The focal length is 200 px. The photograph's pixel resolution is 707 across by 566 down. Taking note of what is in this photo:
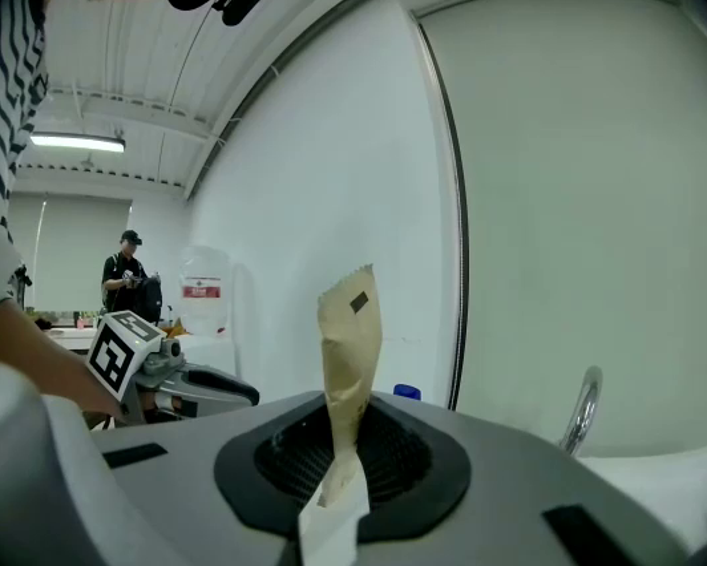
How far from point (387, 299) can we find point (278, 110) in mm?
1205

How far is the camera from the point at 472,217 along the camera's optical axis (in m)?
0.46

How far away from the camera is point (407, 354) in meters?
0.40

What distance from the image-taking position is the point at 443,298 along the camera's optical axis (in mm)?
373

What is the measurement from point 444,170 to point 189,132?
8.063 ft

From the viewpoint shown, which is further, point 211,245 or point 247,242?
point 211,245

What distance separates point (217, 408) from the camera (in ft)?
0.52

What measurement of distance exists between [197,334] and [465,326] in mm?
1127

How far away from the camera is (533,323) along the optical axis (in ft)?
1.17

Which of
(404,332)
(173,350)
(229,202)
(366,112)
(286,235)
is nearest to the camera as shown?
(173,350)

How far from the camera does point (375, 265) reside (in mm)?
458

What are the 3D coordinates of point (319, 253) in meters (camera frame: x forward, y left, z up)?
(0.581, 0.099, 0.088)

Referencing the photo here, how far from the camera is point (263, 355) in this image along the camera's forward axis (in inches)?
30.53

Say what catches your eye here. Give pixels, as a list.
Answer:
- wrapper (352, 342)

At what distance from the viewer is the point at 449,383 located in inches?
17.81

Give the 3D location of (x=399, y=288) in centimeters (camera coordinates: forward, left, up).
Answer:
(41.7, -9.7, -1.2)

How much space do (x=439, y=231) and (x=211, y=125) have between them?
2535 millimetres

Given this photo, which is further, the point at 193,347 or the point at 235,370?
the point at 235,370
